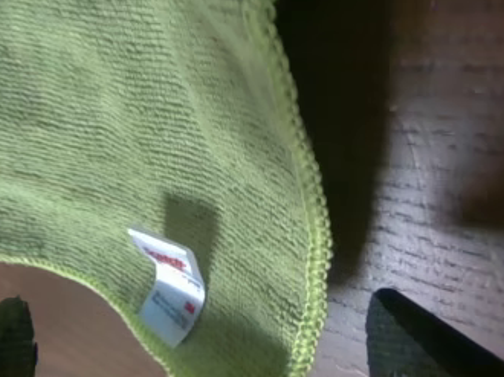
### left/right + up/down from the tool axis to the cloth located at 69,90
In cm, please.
left 3.6, up 2.5

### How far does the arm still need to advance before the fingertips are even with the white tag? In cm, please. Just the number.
4.2

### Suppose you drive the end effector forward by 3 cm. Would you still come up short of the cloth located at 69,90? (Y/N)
Y.

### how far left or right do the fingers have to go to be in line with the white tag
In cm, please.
left 0.4

